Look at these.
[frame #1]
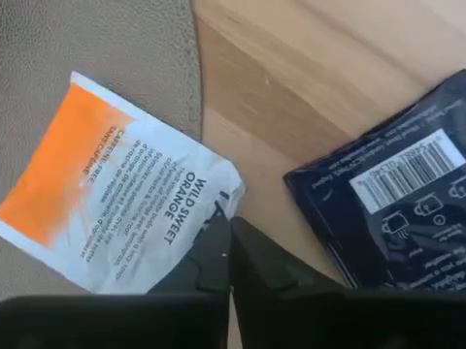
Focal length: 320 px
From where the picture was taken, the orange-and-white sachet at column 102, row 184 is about 0.112 m away.
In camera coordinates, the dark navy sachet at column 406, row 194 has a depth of 0.102 m.
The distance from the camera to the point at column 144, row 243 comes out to 0.111 m.
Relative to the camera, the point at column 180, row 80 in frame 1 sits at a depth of 0.113 m.
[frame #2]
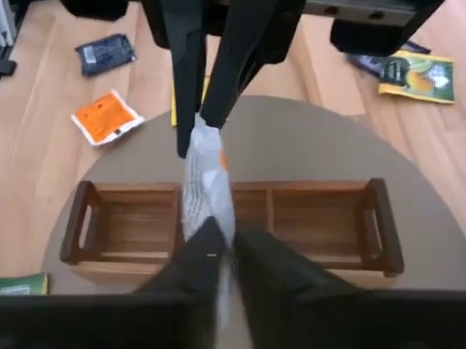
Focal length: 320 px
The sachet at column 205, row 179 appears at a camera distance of 0.112 m.
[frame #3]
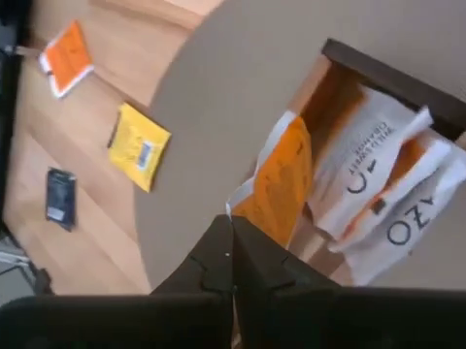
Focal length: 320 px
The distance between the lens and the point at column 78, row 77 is 0.347 m.
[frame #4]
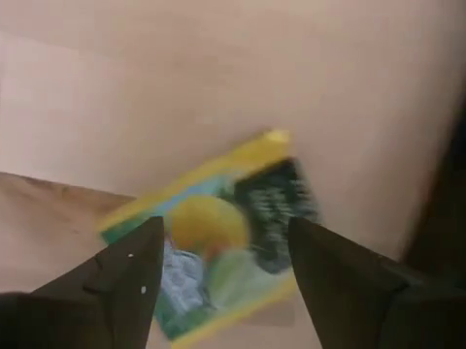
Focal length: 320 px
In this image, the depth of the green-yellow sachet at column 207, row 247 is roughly 0.121 m.
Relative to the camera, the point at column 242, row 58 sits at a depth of 0.111 m.
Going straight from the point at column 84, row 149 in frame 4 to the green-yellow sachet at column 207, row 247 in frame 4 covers 0.058 m.
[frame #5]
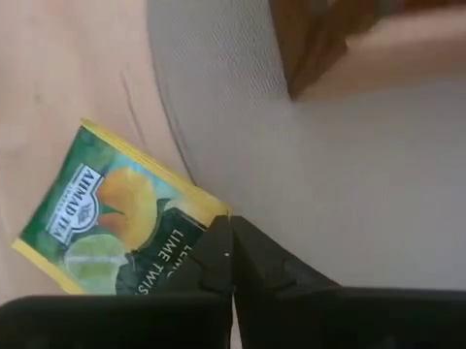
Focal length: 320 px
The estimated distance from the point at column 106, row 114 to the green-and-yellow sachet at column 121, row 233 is 0.054 m.
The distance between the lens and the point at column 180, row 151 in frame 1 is 0.111 m.
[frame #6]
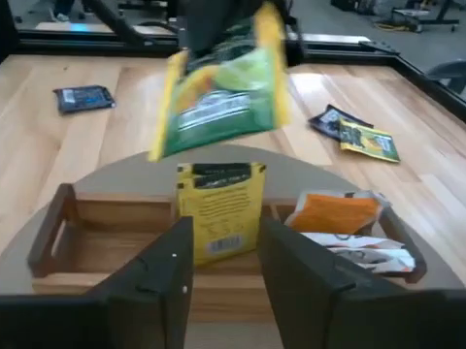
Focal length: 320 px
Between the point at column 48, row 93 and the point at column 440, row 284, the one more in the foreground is the point at column 440, row 284.
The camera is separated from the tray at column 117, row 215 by 0.243 m.
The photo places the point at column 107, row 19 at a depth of 0.510 m.
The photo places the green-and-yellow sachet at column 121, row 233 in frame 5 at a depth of 0.119 m.
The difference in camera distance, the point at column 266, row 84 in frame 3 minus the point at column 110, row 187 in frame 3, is -0.112 m.
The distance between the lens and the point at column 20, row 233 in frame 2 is 0.303 m.
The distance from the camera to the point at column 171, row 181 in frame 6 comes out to 0.324 m.
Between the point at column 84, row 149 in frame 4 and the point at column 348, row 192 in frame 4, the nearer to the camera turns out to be the point at column 84, row 149 in frame 4.
